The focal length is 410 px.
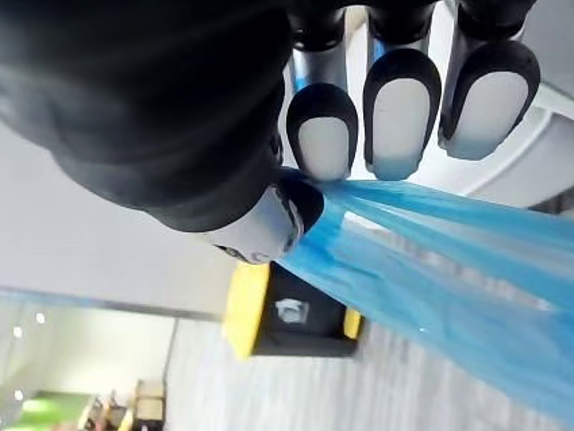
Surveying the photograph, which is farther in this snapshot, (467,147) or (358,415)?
(358,415)

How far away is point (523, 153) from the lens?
1.573 ft

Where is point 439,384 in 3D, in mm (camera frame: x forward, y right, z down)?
(921, 354, 392)

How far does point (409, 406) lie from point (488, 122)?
1062mm

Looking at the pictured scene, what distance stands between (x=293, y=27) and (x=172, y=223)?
1.96 inches

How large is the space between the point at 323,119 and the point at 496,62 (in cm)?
4.1

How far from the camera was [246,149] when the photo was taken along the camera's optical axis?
7.0 cm

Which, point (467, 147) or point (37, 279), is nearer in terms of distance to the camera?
point (467, 147)

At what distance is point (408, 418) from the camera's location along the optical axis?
3.265 feet

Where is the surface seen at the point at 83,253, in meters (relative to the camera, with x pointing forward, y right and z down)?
(1.458, -0.693, 0.128)

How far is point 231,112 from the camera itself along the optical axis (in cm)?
6.2

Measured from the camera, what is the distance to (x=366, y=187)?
111 mm

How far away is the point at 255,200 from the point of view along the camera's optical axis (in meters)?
0.087

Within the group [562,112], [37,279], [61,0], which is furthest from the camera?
[37,279]

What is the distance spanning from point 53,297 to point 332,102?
1.580 metres

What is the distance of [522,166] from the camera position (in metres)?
0.500

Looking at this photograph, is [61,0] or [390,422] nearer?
[61,0]

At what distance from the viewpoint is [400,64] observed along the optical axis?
0.292ft

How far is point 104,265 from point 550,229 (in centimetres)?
155.7

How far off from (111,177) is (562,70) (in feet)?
1.629

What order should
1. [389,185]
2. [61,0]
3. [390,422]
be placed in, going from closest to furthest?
[61,0] → [389,185] → [390,422]

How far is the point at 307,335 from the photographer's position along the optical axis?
1.345 m

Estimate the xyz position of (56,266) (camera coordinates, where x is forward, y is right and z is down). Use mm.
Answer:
(1436, -769, 171)
